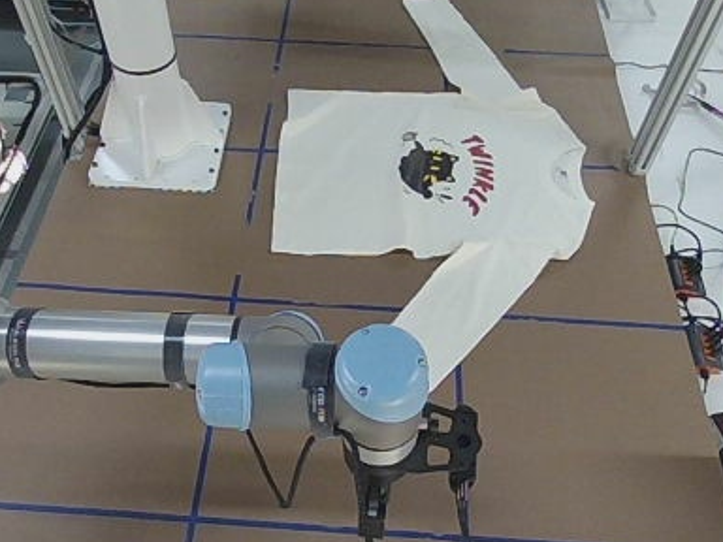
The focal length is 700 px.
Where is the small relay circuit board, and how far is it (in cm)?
(686, 271), 137.3 cm
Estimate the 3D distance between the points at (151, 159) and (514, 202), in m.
0.73
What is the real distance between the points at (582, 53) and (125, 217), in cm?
115.7
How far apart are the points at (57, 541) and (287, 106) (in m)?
1.02
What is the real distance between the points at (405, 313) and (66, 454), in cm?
60.6
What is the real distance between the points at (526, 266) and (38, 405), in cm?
88.6
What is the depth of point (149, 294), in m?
1.26
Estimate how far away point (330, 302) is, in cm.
125.1
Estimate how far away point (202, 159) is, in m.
1.44
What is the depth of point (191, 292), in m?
1.26
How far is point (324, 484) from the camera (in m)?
1.05
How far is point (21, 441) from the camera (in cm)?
108.9
